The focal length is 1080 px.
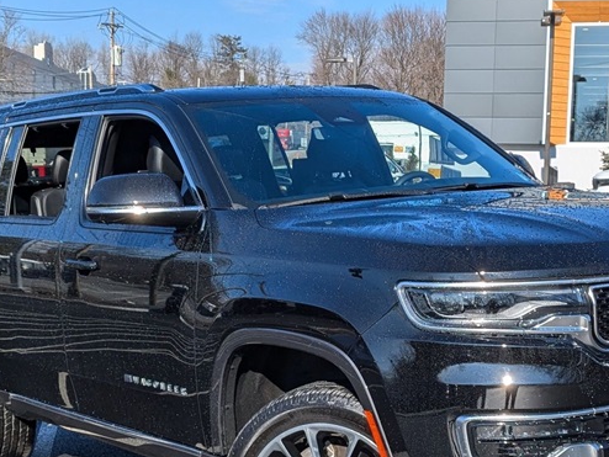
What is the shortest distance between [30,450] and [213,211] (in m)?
2.59

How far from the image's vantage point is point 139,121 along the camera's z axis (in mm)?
5049

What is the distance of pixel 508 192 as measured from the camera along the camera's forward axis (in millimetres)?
4657

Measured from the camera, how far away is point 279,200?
4359 mm

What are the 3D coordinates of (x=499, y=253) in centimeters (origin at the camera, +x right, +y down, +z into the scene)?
(61, 8, 335)

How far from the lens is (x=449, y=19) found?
129 ft

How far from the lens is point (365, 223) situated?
3.85 meters

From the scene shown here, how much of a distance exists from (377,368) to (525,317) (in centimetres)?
51

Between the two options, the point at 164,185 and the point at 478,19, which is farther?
the point at 478,19

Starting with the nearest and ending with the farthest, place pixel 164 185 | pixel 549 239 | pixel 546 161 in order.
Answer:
pixel 549 239, pixel 164 185, pixel 546 161

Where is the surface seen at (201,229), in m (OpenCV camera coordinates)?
(-0.40, 0.01, 4.27)

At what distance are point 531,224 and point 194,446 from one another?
1691 millimetres

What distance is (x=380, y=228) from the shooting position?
373cm

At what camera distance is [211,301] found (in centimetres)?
416

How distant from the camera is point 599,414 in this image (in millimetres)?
3300

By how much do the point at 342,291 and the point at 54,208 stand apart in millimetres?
2297

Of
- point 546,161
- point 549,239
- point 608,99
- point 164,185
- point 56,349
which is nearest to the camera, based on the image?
point 549,239

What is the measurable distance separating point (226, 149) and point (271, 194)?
0.33 meters

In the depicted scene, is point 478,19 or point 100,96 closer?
point 100,96

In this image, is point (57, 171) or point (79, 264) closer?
point (79, 264)

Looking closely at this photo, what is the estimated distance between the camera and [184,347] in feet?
14.2

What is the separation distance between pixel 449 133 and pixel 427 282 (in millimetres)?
2118

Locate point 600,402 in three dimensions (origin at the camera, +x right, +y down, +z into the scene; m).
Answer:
(0.92, 0.54, 3.30)
